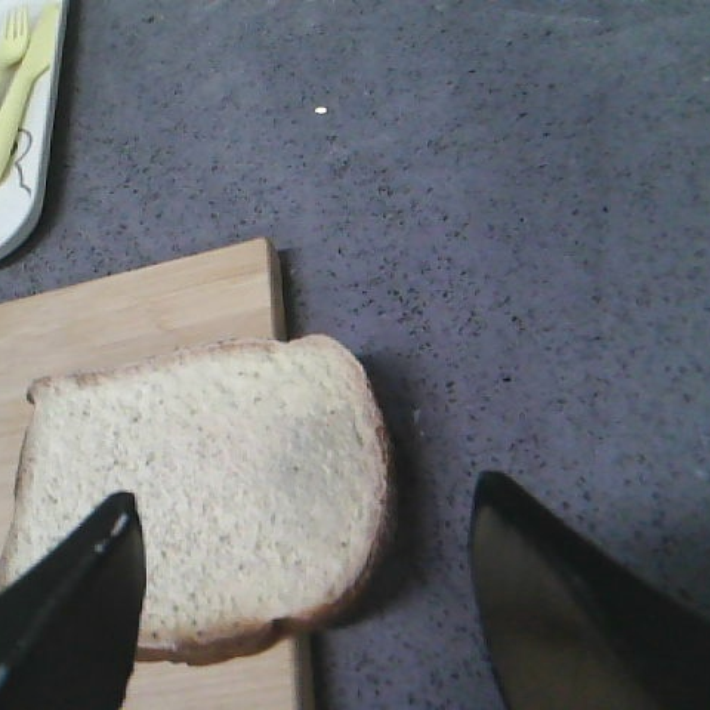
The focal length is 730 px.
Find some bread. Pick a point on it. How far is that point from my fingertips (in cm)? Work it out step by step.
Where the fingertips would meet: at (317, 537), depth ~ 11.7 cm
Bread: at (249, 444), depth ~ 24.9 cm
Forward = object depth - fingertip depth = 24.9 - 11.7 = 13.2 cm
Right of the fingertips ~ -2.0 cm
Down from the fingertips ~ 0.5 cm
Straight-line distance = sqrt(forward**2 + right**2 + down**2) = sqrt(13.2**2 + (-2.0)**2 + 0.5**2) = 13.4 cm
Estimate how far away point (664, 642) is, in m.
0.069
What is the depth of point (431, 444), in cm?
26.7
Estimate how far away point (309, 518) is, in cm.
22.9
